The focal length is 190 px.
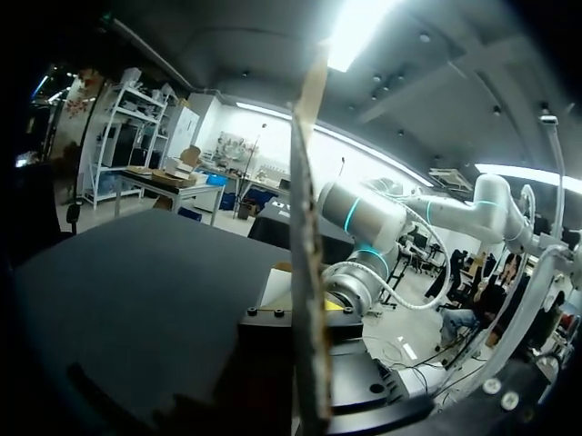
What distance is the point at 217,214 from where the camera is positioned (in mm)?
3387

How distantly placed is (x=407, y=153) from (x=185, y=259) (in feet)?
18.189

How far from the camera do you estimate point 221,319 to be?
0.290 meters

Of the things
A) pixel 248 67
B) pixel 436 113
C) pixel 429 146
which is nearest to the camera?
pixel 436 113

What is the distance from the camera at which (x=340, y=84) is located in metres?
2.956

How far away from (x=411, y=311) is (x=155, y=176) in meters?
3.122

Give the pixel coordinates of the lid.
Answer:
(306, 272)

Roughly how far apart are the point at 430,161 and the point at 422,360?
17.547ft

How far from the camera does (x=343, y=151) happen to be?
4.699 metres

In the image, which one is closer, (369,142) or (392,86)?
(392,86)

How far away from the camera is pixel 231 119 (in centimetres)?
415.0

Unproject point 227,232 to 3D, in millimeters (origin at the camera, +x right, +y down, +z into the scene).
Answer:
(-276, 31, 699)

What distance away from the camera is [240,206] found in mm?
3618

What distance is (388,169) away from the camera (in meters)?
4.939

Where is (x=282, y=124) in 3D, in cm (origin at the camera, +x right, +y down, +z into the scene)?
(-44.4, -255.4, 439.8)

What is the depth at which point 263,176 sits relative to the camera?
446.0 centimetres

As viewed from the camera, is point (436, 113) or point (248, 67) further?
point (248, 67)

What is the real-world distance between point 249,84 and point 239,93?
0.310 metres
